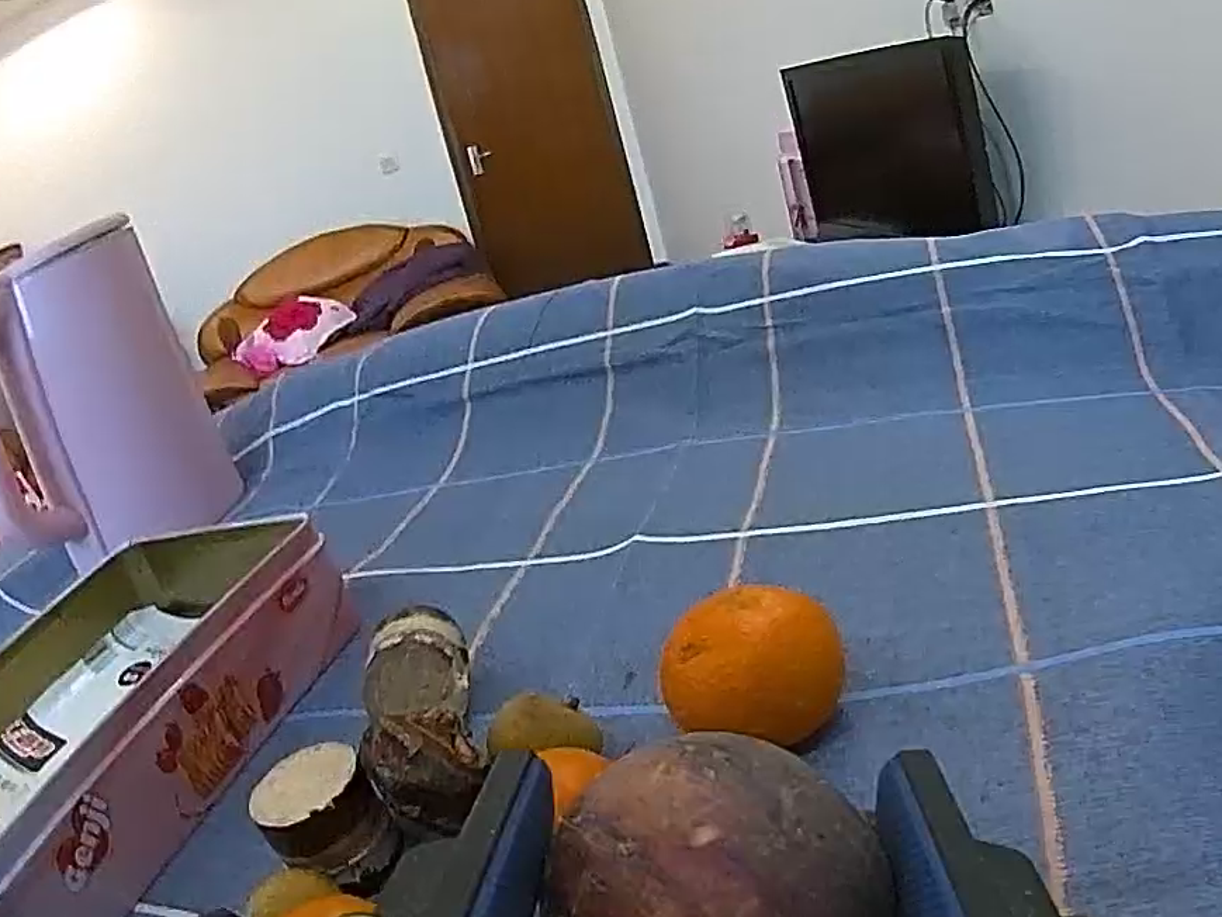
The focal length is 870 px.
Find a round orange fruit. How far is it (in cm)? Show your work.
Location: (757, 660)
Edge pixels: (663, 648), (843, 676)
Size in pixels = sqrt((843 - 663)**2 + (676 - 648)**2) = 182 px
Physical size ~ 4.5 cm
Depth = focal length * physical size / size in pixels = 870 * 4.5 / 182 = 21.5 cm
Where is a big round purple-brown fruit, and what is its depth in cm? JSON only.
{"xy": [717, 902], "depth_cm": 9.2}
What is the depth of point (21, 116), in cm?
296.9
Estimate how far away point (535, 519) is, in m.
0.373
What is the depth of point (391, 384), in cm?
50.5
